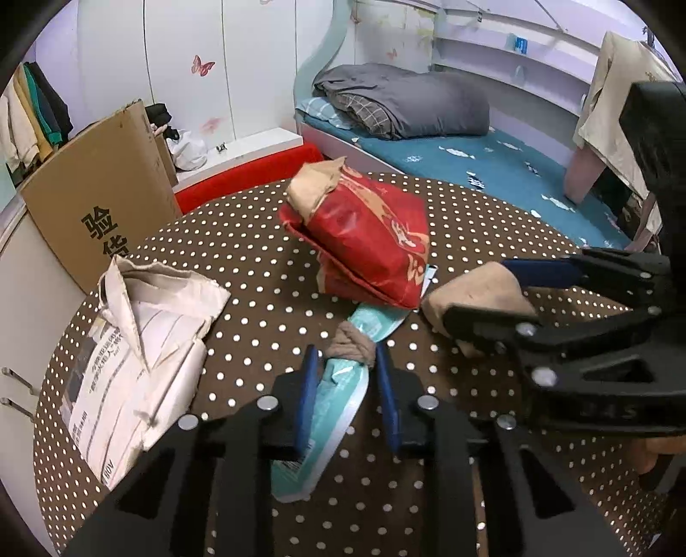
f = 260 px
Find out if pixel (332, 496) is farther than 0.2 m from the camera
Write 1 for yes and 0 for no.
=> 0
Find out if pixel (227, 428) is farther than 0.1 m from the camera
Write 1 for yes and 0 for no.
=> 0
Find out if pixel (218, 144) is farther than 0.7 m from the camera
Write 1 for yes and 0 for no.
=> 1
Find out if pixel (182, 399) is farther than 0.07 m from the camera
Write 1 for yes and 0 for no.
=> 1
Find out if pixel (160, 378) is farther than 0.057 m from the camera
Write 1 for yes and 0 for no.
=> 1
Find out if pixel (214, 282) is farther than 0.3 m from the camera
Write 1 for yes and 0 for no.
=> 0
